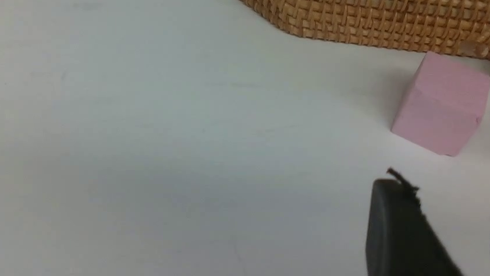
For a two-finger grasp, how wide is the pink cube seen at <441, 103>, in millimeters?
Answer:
35 millimeters
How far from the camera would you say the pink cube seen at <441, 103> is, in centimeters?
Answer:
24.5 centimeters
